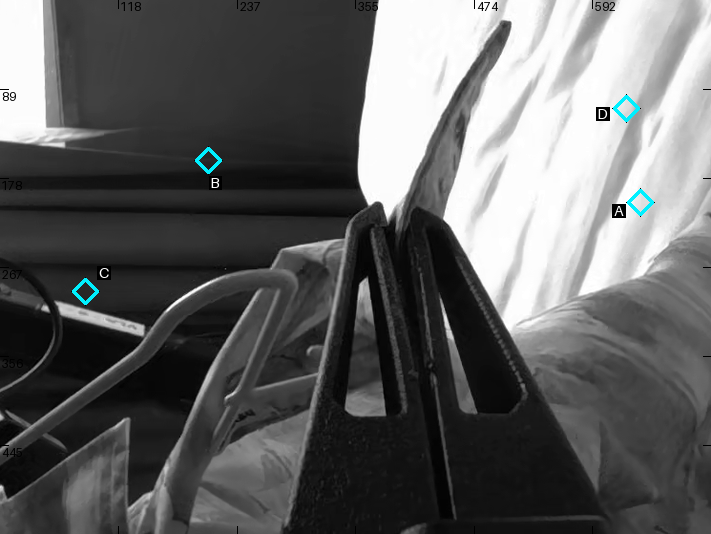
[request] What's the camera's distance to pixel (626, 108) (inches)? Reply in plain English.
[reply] The camera depth at pixel (626, 108) is 13.3 inches.
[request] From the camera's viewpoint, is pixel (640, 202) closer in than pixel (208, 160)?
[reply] Yes
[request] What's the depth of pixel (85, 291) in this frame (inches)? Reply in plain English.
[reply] Pixel (85, 291) is at a depth of 54.8 inches.
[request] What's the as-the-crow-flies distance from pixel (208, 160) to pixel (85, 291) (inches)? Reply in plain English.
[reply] The straight-line distance between pixel (208, 160) and pixel (85, 291) is 16.1 inches.
